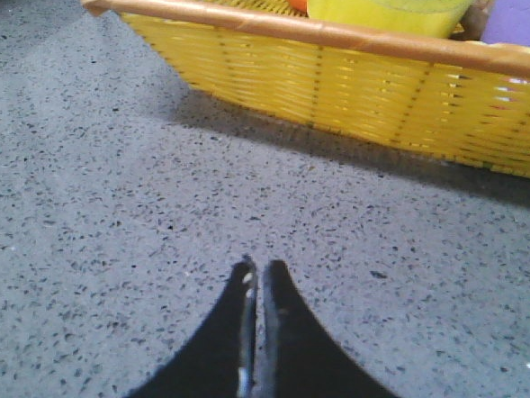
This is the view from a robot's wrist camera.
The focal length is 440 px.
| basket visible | YES. |
